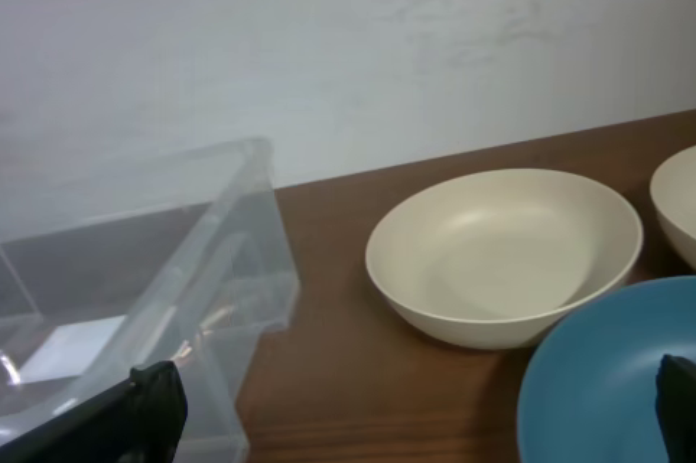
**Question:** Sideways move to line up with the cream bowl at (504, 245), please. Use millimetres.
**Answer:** right by 83 millimetres

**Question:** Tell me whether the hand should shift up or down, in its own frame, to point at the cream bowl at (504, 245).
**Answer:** down

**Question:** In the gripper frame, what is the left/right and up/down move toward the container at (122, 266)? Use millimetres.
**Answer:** left by 272 millimetres and down by 155 millimetres

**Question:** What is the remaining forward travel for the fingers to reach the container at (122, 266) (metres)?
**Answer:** 0.304 metres

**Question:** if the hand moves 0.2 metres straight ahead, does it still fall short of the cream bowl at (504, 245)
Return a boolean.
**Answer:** true

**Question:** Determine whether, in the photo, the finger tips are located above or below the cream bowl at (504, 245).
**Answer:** below

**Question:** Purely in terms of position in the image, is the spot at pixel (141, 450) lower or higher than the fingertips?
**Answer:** lower

